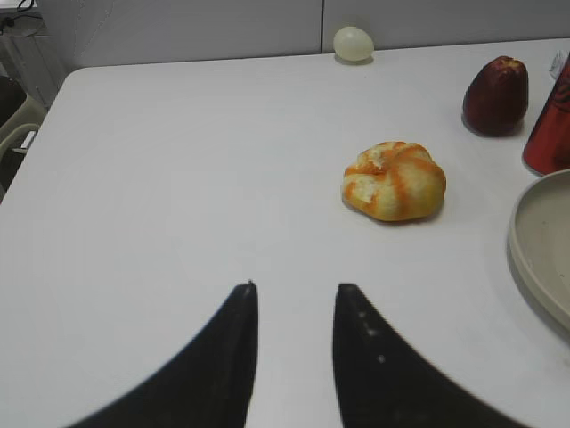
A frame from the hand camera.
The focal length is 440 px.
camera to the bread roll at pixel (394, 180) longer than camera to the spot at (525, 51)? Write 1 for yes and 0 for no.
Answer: 0
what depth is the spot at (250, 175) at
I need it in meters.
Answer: 0.471 m
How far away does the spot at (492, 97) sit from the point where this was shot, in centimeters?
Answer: 47.3 cm
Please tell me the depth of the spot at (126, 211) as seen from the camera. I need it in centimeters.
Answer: 44.0 cm
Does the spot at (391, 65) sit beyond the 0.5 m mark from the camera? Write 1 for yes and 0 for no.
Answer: 1
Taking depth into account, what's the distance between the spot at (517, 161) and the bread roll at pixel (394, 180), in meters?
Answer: 0.170 m
